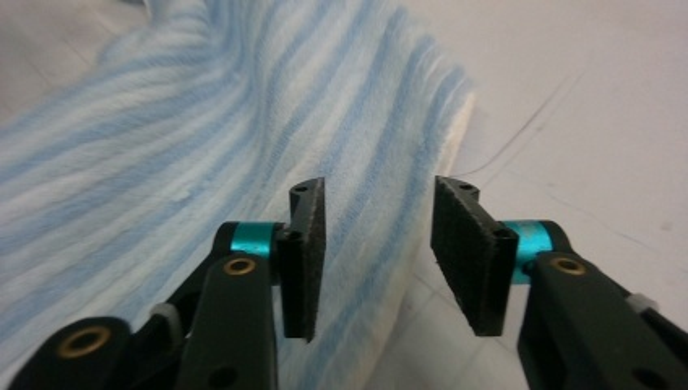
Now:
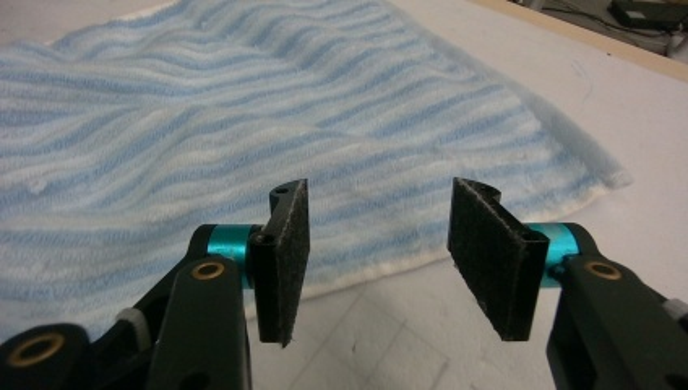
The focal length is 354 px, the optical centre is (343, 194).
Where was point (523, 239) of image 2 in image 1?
on the gripper
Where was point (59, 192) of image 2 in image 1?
hidden
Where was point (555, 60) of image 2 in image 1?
out of view
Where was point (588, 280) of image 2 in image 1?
on the gripper
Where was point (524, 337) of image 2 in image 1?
on the gripper
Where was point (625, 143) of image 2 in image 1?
out of view
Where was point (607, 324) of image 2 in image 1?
on the gripper
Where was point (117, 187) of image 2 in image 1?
hidden
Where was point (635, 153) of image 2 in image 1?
out of view
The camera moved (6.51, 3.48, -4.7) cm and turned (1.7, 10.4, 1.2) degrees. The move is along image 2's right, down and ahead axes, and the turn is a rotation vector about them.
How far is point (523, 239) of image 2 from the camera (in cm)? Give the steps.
In image 1: it moves with the camera, so can't triangulate
Estimated depth ≈ 7.1 cm
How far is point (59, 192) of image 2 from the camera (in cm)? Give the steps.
In image 1: hidden, so can't triangulate
Estimated depth ≈ 15.9 cm
